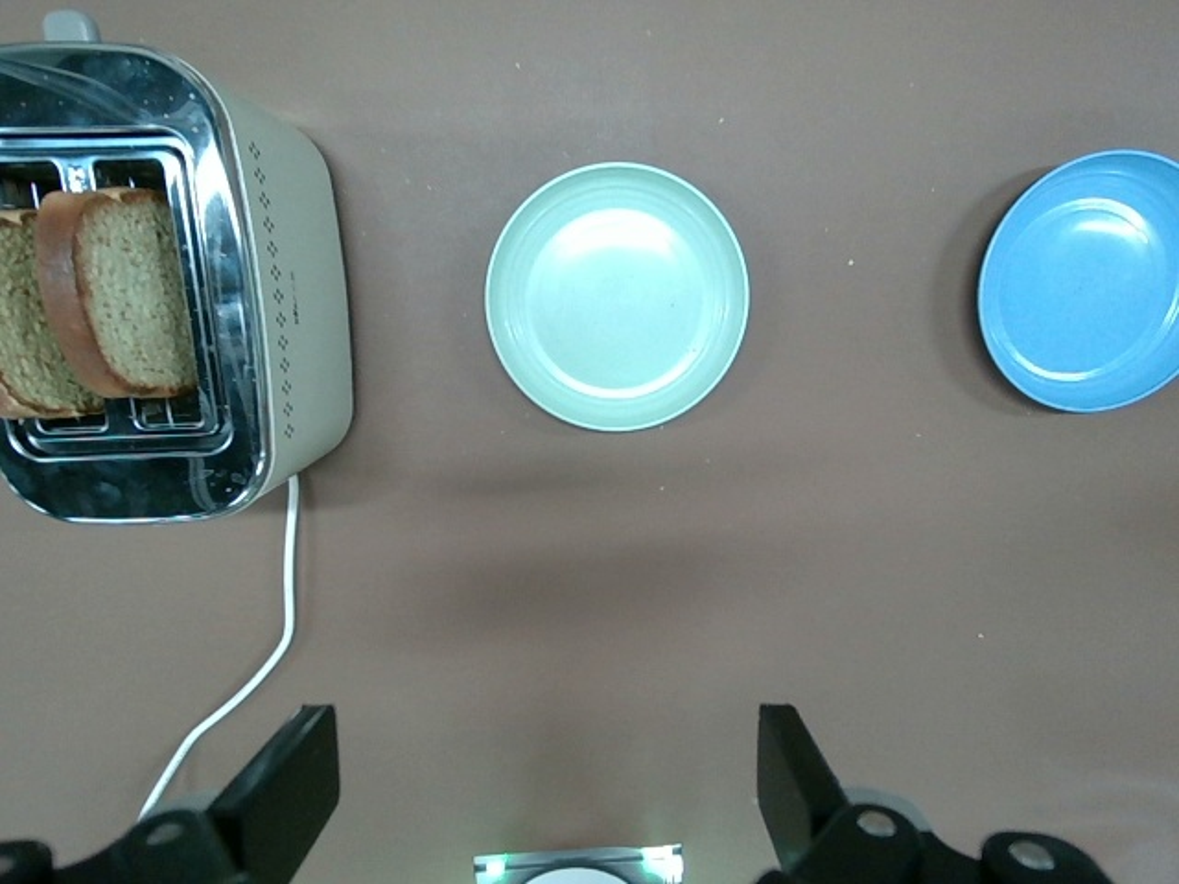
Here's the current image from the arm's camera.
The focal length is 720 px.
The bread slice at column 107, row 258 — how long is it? My estimate is 10.0cm.
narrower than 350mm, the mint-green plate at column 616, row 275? Yes
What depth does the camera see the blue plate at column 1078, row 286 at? That's 56.5cm.
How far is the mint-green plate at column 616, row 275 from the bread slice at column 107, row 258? Roughly 33.1cm.
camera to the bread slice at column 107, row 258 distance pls Its depth is about 34.7cm.
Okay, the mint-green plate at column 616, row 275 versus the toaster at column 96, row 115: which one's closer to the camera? Should be the toaster.
